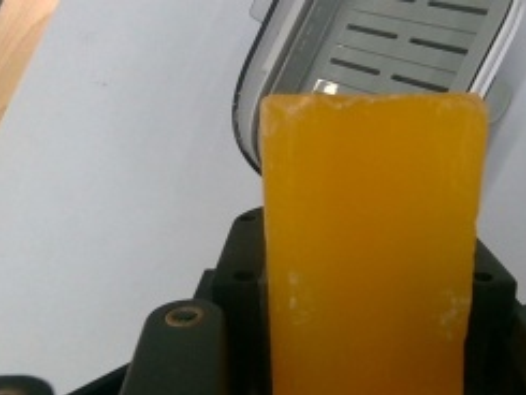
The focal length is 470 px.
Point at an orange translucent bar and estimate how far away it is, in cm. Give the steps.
Position in the image: (372, 290)
Edges: (269, 304), (469, 304)
Size in the image = 469 - 269 = 200 px
Physical size ≈ 3.3 cm
Depth = focal length * physical size / size in the image = 470 * 3.3 / 200 = 7.8 cm
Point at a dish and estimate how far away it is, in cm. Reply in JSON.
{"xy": [393, 48], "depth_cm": 18.7}
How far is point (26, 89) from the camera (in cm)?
27.7
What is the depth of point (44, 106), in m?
0.273
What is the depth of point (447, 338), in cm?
7.8
